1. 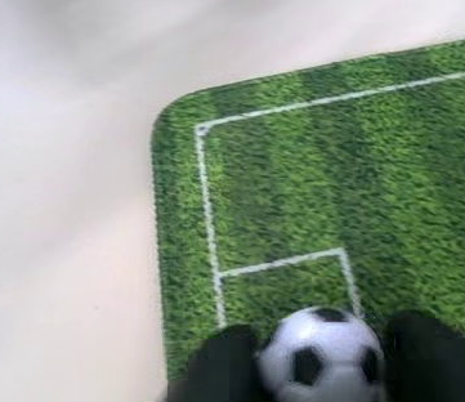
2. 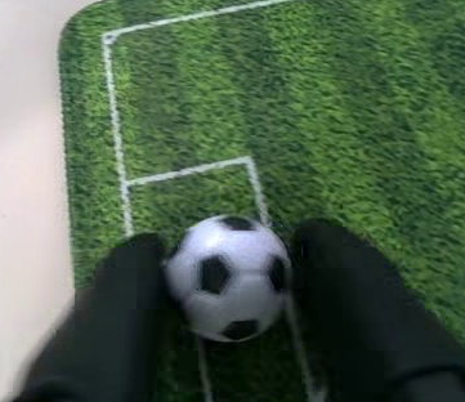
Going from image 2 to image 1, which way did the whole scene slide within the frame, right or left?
right

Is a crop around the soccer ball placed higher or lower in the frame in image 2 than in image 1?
higher

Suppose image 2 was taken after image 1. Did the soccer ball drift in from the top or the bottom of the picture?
the bottom

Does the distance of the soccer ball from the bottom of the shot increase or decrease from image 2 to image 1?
decrease

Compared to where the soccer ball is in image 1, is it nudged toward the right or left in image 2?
left

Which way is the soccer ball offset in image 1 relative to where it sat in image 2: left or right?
right

